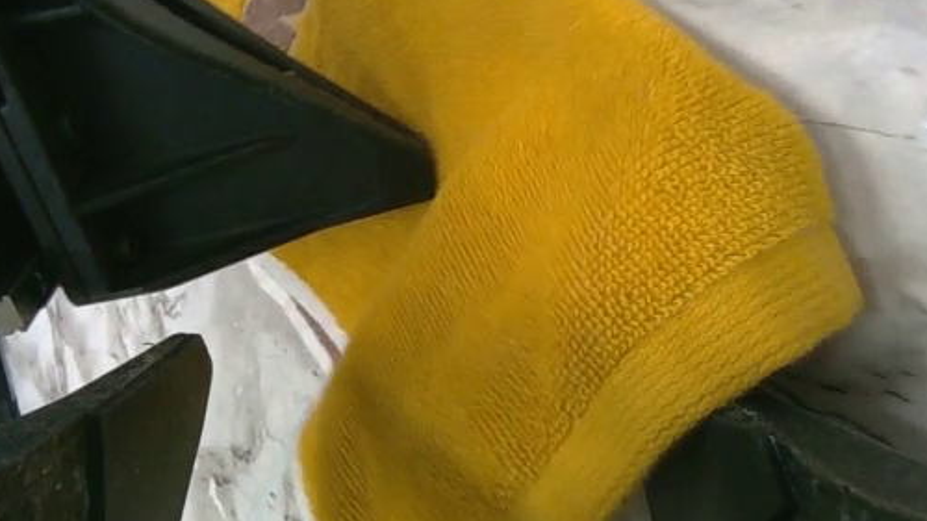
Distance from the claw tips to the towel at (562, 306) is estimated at 28 millimeters.
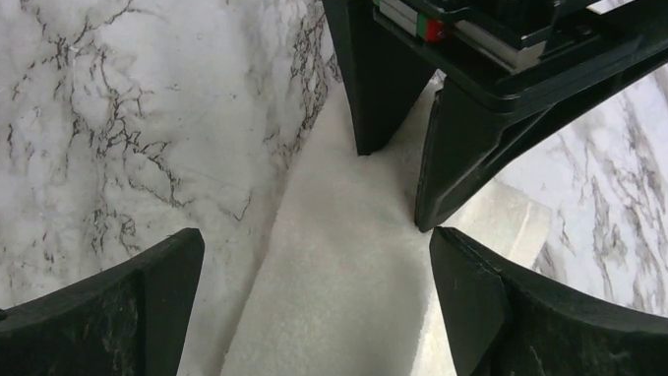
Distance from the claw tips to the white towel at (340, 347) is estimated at 70 millimeters.
